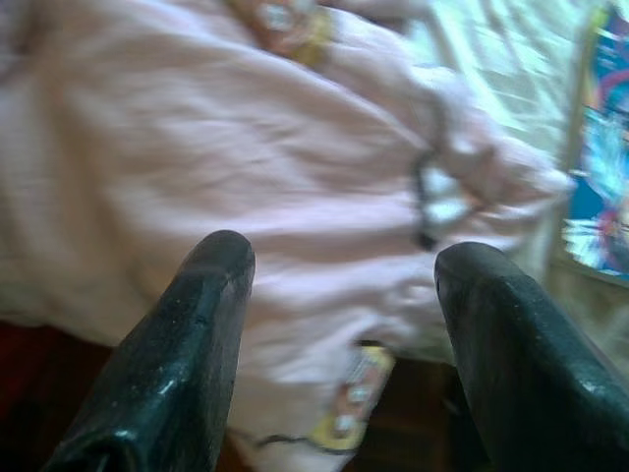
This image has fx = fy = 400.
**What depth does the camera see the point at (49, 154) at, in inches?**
It's about 10.1in away.

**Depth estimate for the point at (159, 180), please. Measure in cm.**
The point at (159, 180) sits about 23.5cm away.

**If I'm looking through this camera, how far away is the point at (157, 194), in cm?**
The camera is 23.5cm from the point at (157, 194).

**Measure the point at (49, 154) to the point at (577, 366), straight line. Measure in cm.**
Roughly 30.2cm.

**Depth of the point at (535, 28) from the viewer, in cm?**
Around 35.8cm.

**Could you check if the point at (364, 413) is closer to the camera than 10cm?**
no

